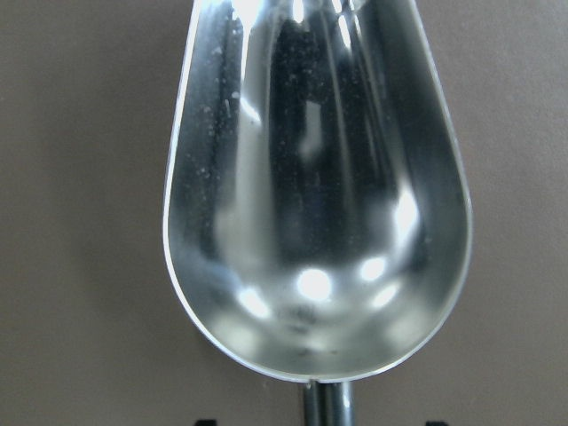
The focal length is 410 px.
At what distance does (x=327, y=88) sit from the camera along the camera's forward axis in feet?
0.388

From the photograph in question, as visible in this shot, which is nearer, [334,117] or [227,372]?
[334,117]

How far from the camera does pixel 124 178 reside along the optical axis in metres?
0.173

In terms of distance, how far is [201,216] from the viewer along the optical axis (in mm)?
113

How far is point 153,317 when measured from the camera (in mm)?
179

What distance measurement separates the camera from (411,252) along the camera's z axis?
119 mm

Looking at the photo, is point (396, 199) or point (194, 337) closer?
point (396, 199)

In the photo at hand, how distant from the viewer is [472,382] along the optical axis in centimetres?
18.7

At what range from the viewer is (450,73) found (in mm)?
174

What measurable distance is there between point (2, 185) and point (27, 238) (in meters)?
0.024

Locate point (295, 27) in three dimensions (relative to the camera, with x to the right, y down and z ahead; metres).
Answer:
(0.003, -0.053, 0.118)

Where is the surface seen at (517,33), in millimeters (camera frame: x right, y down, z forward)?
(100, -76, 174)

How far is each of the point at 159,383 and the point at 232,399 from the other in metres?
0.033

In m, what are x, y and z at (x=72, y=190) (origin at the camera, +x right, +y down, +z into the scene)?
(-0.089, -0.009, 0.172)

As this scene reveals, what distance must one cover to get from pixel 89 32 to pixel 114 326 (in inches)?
4.88

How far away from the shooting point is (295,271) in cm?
12.0

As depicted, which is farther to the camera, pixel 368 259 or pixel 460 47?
pixel 460 47

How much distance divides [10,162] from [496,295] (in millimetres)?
219

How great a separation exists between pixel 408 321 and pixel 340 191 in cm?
4.5

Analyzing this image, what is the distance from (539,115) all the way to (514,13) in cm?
4.5

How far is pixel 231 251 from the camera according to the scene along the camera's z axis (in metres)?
0.117
